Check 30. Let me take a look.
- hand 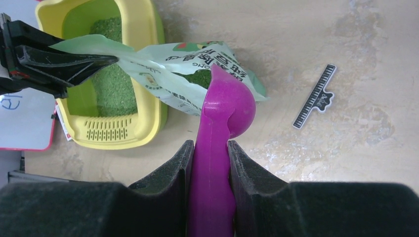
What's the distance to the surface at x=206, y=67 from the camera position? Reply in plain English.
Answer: I'd estimate 29.5 cm.
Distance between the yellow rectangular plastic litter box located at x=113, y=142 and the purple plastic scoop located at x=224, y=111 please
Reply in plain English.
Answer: approx 40.9 cm
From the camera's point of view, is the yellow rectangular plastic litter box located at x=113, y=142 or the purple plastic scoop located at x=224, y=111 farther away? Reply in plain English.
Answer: The yellow rectangular plastic litter box is the more distant one.
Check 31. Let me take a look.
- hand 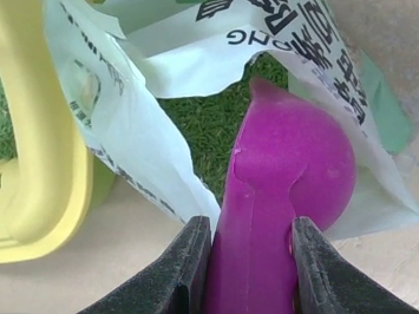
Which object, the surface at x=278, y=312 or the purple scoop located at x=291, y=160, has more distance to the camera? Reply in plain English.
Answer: The purple scoop located at x=291, y=160 is the farther one.
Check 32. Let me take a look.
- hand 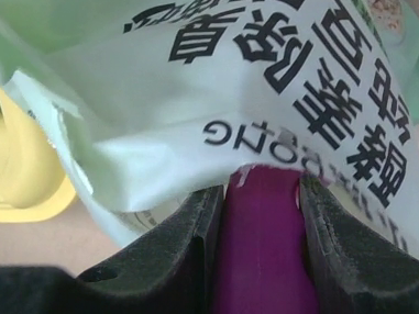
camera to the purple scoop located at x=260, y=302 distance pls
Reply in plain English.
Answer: About 9.4 cm from the camera.
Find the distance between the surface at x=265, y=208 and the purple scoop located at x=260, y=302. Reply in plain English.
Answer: Best guess: 2.6 cm.
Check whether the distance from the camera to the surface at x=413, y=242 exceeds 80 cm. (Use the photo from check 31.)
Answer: No
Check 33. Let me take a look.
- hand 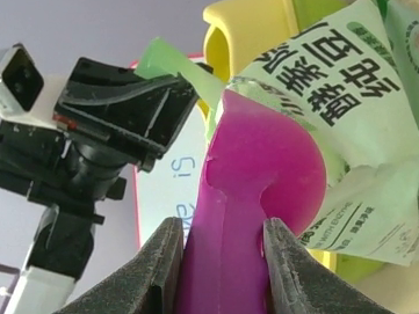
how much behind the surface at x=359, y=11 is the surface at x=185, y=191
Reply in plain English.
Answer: About 57.1 cm further away.
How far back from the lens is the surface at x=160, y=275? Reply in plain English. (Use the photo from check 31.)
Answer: Depth: 9.9 cm.
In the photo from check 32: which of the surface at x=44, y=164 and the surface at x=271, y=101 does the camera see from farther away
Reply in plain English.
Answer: The surface at x=44, y=164, by depth.
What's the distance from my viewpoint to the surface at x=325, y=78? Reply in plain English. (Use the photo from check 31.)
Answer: I'd estimate 21.7 cm.
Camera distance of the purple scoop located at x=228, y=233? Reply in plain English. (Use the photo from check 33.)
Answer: Looks like 13.3 cm.
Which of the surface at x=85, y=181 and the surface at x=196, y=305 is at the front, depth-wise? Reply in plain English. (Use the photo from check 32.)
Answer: The surface at x=196, y=305, I think.
